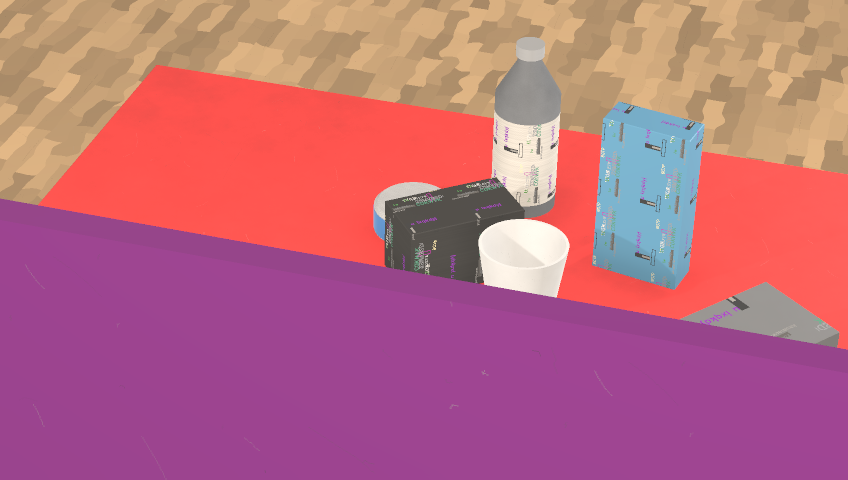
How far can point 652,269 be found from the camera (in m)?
2.028

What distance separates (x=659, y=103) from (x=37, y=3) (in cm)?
140.4

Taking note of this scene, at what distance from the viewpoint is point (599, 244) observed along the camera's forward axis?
2044 millimetres

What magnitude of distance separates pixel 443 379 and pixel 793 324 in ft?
2.889

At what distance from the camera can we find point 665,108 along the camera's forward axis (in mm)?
4075

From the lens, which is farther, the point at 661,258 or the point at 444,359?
the point at 661,258

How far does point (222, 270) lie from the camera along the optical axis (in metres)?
1.070

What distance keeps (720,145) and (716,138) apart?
0.027 m

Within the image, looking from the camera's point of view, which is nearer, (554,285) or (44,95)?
(554,285)

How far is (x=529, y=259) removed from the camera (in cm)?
199.0

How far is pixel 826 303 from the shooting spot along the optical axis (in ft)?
6.605

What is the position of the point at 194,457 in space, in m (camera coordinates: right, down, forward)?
(-0.133, 0.126, 1.151)

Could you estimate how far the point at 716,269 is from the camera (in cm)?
206.1

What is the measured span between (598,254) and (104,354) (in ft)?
3.258

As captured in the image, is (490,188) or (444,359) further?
(490,188)

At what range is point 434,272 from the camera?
1999 mm

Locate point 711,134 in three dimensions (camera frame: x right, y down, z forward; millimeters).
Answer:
(577, -212, 3990)
